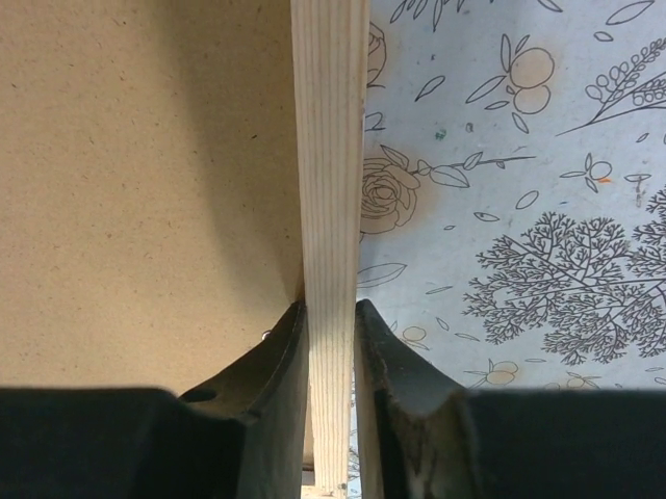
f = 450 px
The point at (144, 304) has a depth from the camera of 16cm.
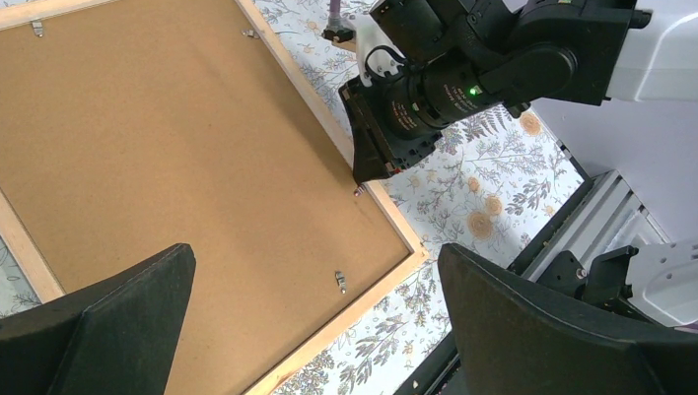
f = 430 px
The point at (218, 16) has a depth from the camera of 49cm.
